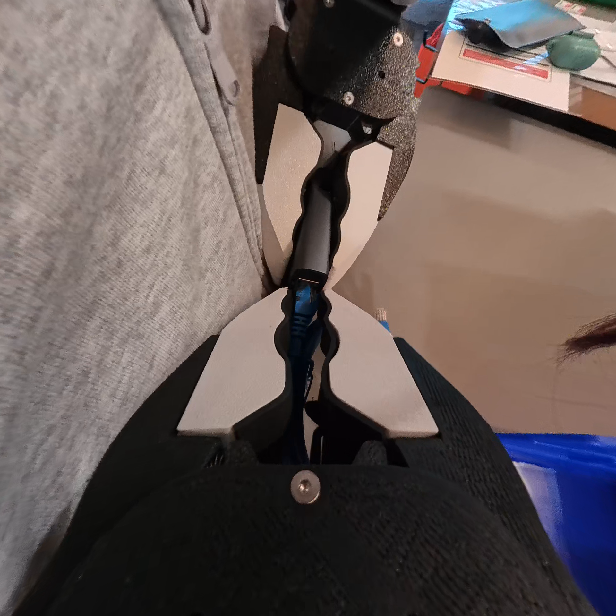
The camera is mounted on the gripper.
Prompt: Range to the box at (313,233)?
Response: 5.5 inches

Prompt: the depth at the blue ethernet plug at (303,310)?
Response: 5.1 inches

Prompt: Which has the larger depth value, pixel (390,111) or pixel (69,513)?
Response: Pixel (390,111)

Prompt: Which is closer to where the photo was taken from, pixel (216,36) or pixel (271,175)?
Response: Pixel (216,36)

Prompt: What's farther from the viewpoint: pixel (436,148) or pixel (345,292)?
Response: Pixel (436,148)

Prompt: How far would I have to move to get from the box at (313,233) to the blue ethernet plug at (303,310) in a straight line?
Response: 1.7 inches

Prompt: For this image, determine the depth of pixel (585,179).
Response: 14.0 inches

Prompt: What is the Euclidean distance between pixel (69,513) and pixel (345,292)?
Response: 8.9 inches

